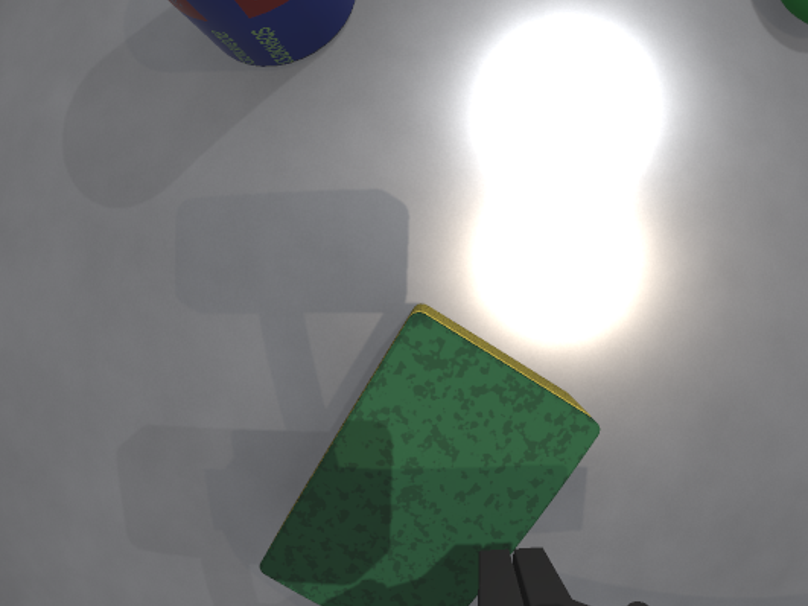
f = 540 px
Operator: State the distance between the gripper fingertips and the sponge near (x=428, y=480). In centimeters, please. Reply in plain English.
Robot: The sponge near (x=428, y=480) sits 3.6 cm from the gripper's fingertips.
Operator: Find the depth of pixel (x=209, y=96). In centimeters, please. Reply in plain English.
Robot: The range from the camera to pixel (x=209, y=96) is 16.1 cm.
Operator: Pixel (x=257, y=122) closer than 7.8 cm to the fingertips? Answer yes or no.
Robot: no
Operator: left or right of the gripper, pixel (x=209, y=96)? Reply in plain English.
Robot: To line up with pixel (x=209, y=96), the gripper must shift left.
Operator: In image space from the wrist cam, does the gripper go up or down toward pixel (x=209, y=96)? Reply in plain English.
Robot: From the wrist cam's viewpoint, getting the tool on pixel (x=209, y=96) means going up.
